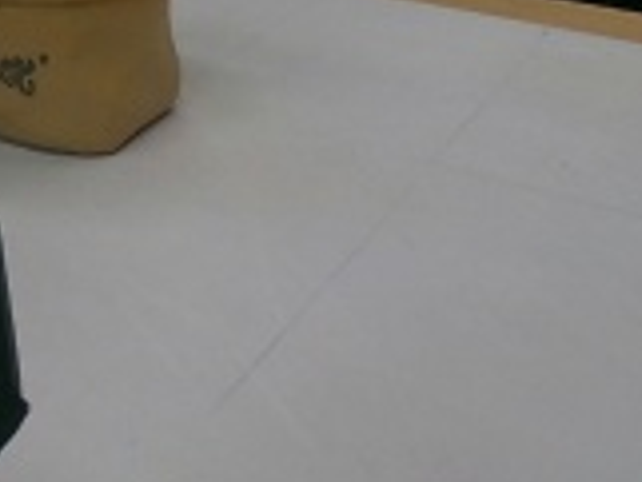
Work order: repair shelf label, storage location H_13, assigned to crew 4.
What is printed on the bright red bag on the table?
The bag-like object is tan rather than red, and it has a dark curly marking on it.
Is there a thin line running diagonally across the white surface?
Yes, a faint thin line runs diagonally across it.
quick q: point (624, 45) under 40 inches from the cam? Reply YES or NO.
YES
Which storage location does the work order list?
The work order lists storage location H_13.
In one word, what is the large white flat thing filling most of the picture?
Table
